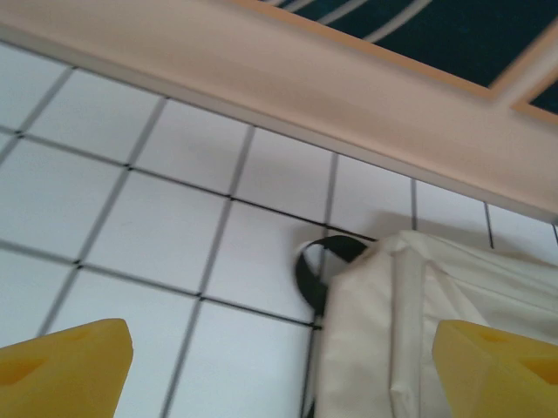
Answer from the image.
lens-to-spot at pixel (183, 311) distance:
0.276 m
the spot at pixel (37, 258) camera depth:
0.267 m
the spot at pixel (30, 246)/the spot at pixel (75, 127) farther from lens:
the spot at pixel (75, 127)
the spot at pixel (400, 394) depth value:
0.245 m
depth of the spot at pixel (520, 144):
0.381 m
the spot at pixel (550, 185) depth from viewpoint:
0.421 m
